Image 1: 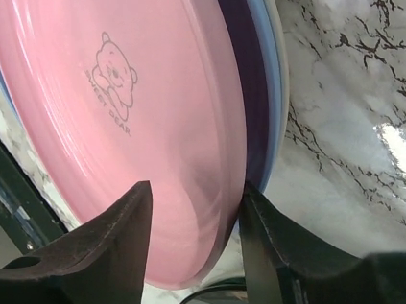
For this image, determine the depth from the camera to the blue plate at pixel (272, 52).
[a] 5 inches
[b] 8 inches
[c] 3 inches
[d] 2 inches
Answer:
[a] 5 inches
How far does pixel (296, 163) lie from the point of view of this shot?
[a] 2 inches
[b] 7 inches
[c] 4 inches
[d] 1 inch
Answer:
[b] 7 inches
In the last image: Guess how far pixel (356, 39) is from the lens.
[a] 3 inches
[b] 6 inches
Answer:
[b] 6 inches
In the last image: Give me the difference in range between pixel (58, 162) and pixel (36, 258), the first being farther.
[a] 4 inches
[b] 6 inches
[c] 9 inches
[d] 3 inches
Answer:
[b] 6 inches
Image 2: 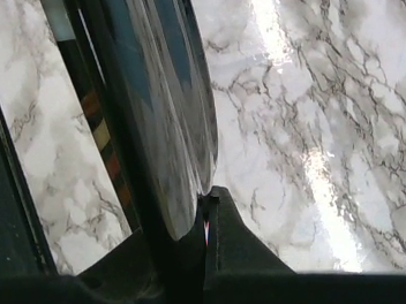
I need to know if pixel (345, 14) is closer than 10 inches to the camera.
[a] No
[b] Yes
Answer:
[a] No
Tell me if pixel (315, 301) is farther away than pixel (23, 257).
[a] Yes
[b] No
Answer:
[b] No
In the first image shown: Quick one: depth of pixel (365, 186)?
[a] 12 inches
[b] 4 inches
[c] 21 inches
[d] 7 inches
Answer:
[d] 7 inches
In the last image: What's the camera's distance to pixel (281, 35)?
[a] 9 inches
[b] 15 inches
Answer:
[b] 15 inches
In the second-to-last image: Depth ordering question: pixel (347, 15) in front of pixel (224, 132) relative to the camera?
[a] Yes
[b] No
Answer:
[b] No
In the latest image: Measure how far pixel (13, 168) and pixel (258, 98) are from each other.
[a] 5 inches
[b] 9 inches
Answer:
[b] 9 inches
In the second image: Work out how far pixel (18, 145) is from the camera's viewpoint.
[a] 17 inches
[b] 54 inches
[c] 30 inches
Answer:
[a] 17 inches
